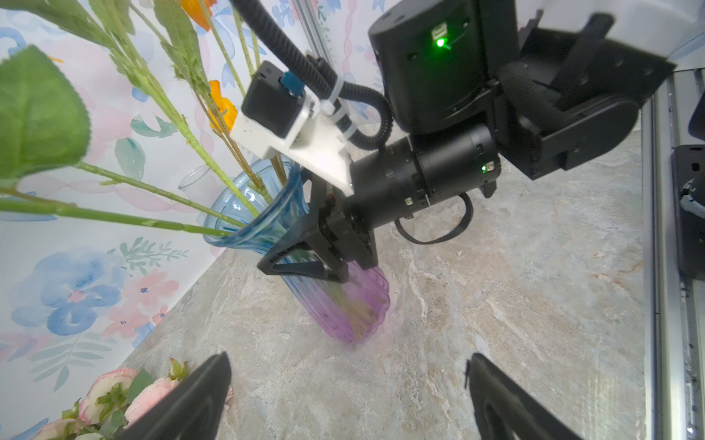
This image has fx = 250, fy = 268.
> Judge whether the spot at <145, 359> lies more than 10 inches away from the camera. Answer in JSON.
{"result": true}
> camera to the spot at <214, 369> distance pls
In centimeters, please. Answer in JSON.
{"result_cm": 8.5}
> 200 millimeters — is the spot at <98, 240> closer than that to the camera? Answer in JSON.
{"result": false}
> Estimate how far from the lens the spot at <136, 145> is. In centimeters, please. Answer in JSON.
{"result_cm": 49.4}
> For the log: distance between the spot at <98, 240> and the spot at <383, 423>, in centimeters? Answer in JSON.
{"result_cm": 58.2}
